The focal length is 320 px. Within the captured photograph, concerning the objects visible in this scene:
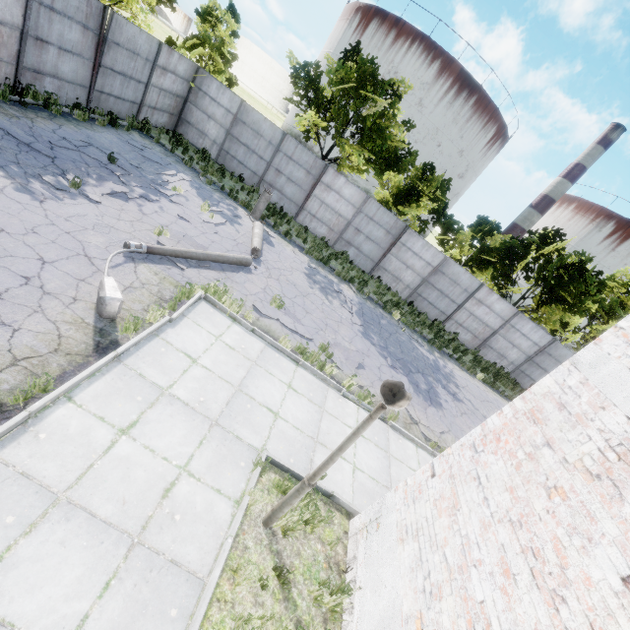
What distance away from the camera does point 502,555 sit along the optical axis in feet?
10.2

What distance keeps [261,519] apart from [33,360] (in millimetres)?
4096

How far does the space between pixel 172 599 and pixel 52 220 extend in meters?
7.63

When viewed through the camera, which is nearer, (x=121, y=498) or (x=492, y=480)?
(x=492, y=480)

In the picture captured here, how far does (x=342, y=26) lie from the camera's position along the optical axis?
73312 mm

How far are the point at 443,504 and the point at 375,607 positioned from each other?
157 cm

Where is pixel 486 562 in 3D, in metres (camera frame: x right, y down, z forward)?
(1.75, 2.52, 3.21)

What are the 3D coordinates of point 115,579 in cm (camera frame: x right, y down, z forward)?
(-216, 286, 341)

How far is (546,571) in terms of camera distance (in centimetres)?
274

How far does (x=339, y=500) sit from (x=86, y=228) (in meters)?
8.19

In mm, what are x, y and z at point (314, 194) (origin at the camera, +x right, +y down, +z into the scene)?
(-29, -7172, 18734)

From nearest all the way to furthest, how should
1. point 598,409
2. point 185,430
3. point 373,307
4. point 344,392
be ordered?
point 598,409 → point 185,430 → point 344,392 → point 373,307

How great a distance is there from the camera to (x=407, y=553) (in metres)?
4.14

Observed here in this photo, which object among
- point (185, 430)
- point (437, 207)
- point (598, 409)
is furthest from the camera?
point (437, 207)

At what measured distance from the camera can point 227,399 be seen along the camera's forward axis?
6.13m

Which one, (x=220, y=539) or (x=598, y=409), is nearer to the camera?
(x=598, y=409)

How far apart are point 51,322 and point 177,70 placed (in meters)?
16.7

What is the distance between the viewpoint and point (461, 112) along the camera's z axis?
6800 cm

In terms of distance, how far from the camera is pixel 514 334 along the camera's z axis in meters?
20.0

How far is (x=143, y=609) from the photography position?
3363 millimetres

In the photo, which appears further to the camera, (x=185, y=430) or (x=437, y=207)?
(x=437, y=207)

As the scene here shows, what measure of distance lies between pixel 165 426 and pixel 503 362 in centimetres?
2173

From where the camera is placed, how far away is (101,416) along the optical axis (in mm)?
4562
